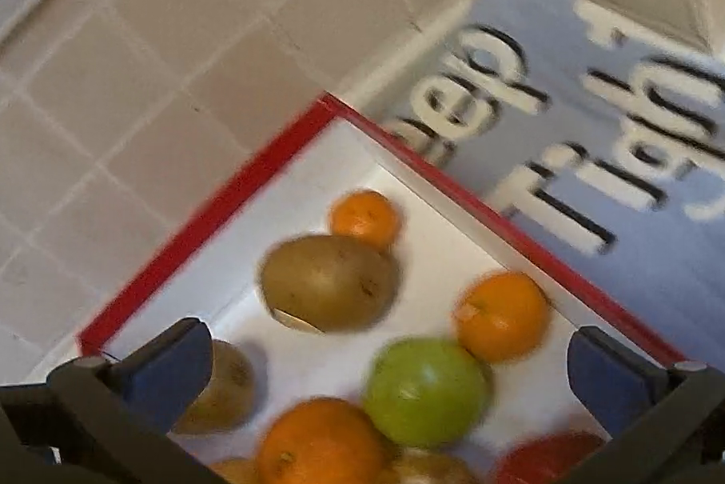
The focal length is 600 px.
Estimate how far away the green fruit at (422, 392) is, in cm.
24.3
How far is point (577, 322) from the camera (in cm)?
24.1
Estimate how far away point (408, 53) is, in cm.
40.7
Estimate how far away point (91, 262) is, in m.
0.374
